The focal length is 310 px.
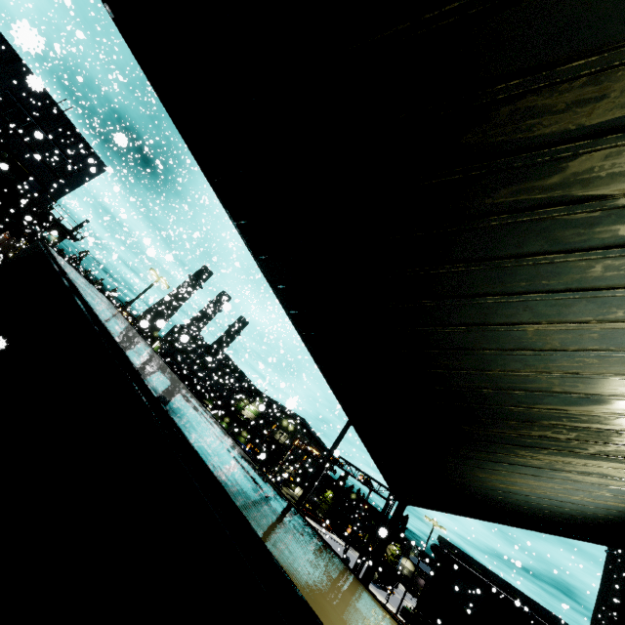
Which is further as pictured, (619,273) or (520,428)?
(520,428)

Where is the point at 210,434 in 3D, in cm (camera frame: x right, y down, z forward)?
(-127, 151, 388)

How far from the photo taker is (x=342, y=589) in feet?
8.36

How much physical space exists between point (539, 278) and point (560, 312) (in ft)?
1.80

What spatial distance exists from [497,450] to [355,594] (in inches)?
173

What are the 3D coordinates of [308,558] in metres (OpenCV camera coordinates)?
(-0.04, 1.97, 2.51)

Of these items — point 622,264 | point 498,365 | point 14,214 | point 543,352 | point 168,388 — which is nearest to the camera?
point 622,264

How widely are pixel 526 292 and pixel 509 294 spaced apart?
5.9 inches

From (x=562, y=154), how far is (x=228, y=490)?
3.36 m

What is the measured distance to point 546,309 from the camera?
3203 mm

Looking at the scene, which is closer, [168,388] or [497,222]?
[497,222]

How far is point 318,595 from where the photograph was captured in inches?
75.3

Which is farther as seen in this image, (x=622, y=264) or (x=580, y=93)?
(x=622, y=264)

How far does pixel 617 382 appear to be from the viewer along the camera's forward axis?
147 inches

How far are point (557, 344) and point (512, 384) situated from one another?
98 cm

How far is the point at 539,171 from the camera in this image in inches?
90.5

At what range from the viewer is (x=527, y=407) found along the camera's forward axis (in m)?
4.60

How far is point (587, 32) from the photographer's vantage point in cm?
174

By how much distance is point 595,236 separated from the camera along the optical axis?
100 inches

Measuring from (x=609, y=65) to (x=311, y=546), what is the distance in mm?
4249

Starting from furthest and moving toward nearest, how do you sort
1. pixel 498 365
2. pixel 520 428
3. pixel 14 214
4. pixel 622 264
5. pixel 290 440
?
pixel 290 440
pixel 14 214
pixel 520 428
pixel 498 365
pixel 622 264

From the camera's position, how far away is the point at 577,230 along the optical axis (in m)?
2.55

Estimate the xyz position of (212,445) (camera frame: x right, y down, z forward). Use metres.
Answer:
(-1.06, 1.41, 3.30)
